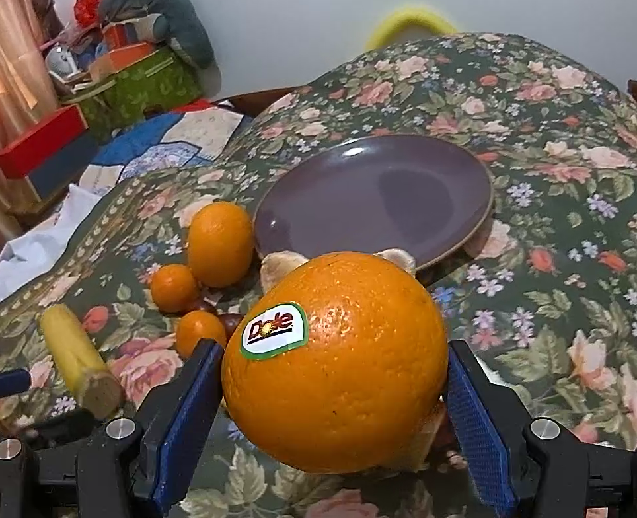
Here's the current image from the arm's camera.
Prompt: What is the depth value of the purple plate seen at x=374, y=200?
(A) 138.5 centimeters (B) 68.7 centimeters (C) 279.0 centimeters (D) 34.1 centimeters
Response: D

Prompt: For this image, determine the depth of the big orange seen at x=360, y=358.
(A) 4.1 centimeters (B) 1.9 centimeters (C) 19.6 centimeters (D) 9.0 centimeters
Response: D

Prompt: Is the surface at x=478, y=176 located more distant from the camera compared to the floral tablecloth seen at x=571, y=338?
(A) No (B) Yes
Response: B

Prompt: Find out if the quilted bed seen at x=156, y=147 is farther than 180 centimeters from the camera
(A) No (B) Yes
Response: A

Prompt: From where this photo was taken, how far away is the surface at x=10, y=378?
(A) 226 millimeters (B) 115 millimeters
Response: A

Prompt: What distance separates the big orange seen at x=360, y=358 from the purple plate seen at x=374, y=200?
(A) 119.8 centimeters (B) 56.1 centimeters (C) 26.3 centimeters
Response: C

